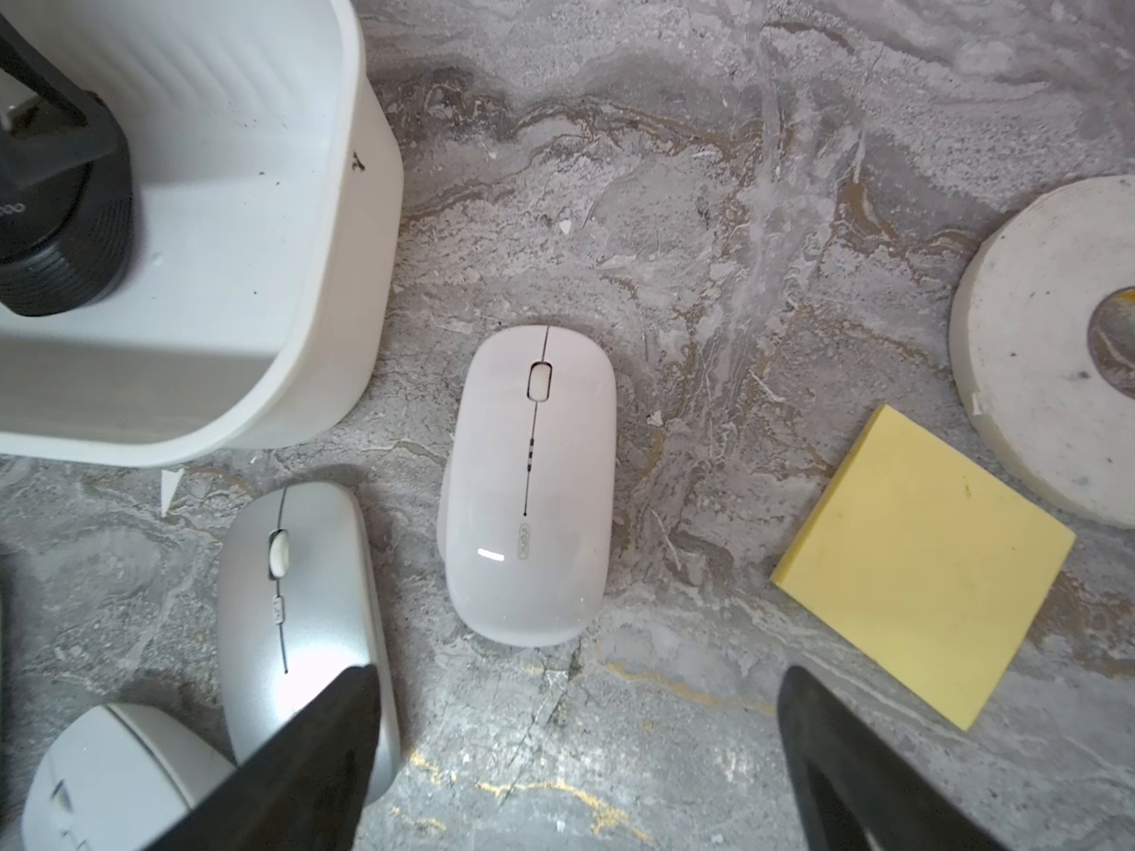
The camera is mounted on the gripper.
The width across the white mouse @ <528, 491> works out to 2 in.
